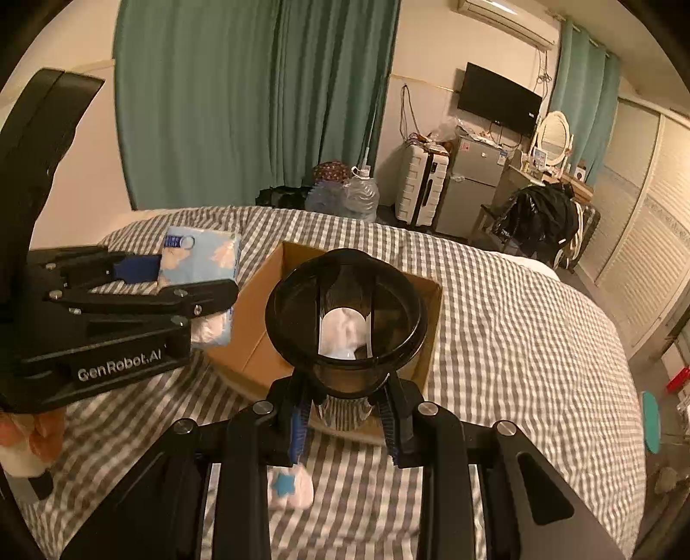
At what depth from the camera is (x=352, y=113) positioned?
1.82 metres

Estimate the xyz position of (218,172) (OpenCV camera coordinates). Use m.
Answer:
(-0.743, -0.700, 1.335)

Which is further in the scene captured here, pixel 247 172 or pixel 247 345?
pixel 247 172

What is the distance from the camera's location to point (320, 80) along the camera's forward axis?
1.64m

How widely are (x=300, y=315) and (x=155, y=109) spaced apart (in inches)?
45.86

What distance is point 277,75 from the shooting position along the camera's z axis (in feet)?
5.02

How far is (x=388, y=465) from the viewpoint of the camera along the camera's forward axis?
259 millimetres

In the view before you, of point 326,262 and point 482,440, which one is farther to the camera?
point 326,262

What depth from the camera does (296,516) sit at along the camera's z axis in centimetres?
21.0

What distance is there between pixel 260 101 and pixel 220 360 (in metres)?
2.11

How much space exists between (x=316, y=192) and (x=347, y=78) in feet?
3.36

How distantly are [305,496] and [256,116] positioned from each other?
216.2cm

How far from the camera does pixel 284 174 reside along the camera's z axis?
2200mm

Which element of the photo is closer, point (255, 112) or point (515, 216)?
point (515, 216)

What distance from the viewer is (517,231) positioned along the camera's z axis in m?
1.20

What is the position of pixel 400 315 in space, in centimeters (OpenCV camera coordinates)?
(1.9, 0.8, 9.0)

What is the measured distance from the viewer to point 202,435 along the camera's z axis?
0.212 feet
